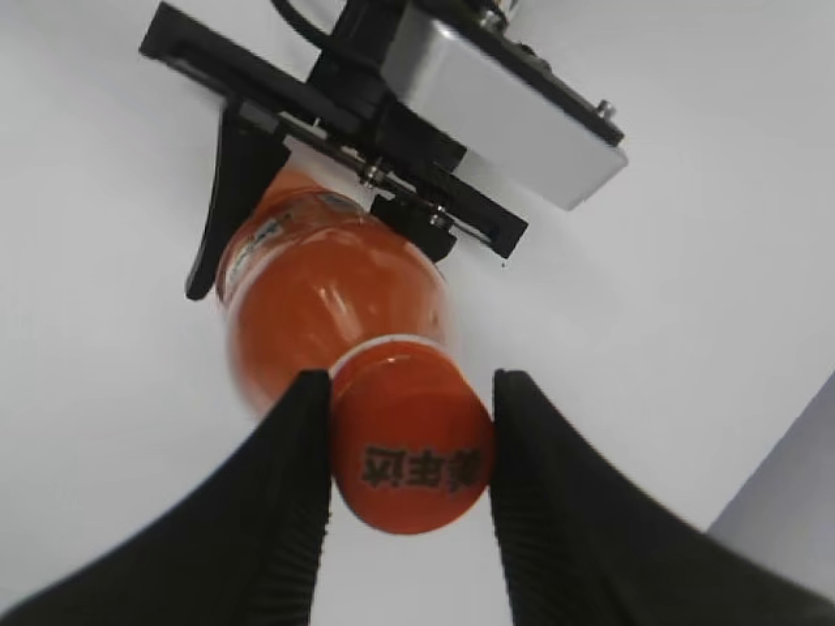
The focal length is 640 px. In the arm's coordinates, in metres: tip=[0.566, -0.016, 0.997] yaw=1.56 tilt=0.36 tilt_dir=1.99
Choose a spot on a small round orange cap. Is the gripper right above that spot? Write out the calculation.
Small round orange cap: at (410, 427)
Going straight down, the gripper lands at: (414, 422)
Gap right in the image ~ -0.005 m
Gap up in the image ~ 0.007 m
Image right, in the arm's axes = (cos(yaw), sin(yaw)) = (cos(1.56), sin(1.56)) = (0.011, 1.000)
Image up, in the arm's axes = (-sin(yaw), cos(yaw)) = (-1.000, 0.011)
Move = gap right * image right + gap up * image up = -0.005 * (0.011, 1.000) + 0.007 * (-1.000, 0.011) = (-0.007, -0.005) m
New position = tip + move = (0.566, -0.016) + (-0.007, -0.005) = (0.559, -0.021) m
Length of the move = sqrt((-0.007)**2 + (-0.005)**2) = 0.009 m
Lined up (within 0.02 m)? 0.009 < 0.02, so yes
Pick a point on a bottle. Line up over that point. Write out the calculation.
Bottle: at (322, 290)
Going straight down, the gripper lands at: (414, 422)
Gap right in the image ~ -0.008 m
Gap up in the image ~ 0.016 m
Image right, in the arm's axes = (cos(yaw), sin(yaw)) = (cos(1.56), sin(1.56)) = (0.011, 1.000)
Image up, in the arm's axes = (-sin(yaw), cos(yaw)) = (-1.000, 0.011)
Move = gap right * image right + gap up * image up = -0.008 * (0.011, 1.000) + 0.016 * (-1.000, 0.011) = (-0.016, -0.008) m
New position = tip + move = (0.566, -0.016) + (-0.016, -0.008) = (0.550, -0.024) m
Length of the move = sqrt((-0.016)**2 + (-0.008)**2) = 0.018 m
Lined up to begin with (within 0.02 m)? 0.018 < 0.02, so yes
